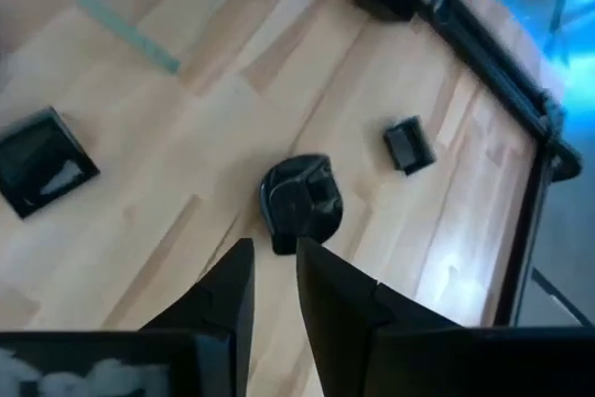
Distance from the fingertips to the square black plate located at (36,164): 22 centimeters.
